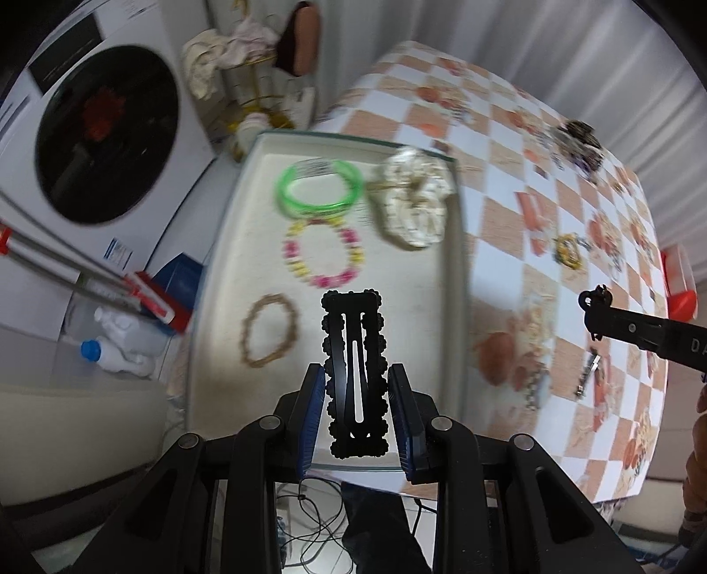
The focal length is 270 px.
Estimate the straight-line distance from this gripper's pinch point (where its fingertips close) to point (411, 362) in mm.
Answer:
103

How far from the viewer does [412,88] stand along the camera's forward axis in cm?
33.0

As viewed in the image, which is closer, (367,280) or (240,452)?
(240,452)

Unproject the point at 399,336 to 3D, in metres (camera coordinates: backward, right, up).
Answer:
(-0.225, 0.036, -0.029)

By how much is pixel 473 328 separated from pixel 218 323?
230 mm

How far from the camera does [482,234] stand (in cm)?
26.9

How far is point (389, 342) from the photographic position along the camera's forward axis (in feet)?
0.73

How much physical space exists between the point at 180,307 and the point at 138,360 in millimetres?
233

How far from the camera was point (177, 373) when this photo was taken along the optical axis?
206mm

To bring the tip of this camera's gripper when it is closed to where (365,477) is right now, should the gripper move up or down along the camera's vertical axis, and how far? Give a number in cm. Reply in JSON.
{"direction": "down", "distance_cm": 11.3}

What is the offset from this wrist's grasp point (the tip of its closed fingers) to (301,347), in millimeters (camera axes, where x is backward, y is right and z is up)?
(-84, -44, -2)

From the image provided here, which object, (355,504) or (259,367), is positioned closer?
(259,367)

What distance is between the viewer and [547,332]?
0.25 meters

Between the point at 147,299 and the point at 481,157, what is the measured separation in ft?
2.54

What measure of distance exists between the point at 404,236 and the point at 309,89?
88.7cm

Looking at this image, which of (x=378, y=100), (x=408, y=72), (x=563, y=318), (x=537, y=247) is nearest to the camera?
(x=563, y=318)

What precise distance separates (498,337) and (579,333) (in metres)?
0.14

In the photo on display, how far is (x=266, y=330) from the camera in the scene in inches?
8.44

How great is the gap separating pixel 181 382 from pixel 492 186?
404mm

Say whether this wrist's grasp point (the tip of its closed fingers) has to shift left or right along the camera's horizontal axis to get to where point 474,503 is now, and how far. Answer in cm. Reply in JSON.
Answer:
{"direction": "right", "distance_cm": 2.7}

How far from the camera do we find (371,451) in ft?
0.38

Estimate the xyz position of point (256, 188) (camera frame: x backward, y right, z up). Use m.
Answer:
(-0.249, -0.103, 0.116)

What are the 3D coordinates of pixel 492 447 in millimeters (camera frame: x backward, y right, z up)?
(-69, 42, -46)

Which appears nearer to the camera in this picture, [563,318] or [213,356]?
[213,356]

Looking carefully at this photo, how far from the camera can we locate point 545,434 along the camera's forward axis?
217 millimetres

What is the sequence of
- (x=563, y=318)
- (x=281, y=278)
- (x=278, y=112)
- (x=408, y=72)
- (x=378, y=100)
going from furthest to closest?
1. (x=278, y=112)
2. (x=408, y=72)
3. (x=378, y=100)
4. (x=563, y=318)
5. (x=281, y=278)

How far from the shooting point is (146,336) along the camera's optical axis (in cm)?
61.7
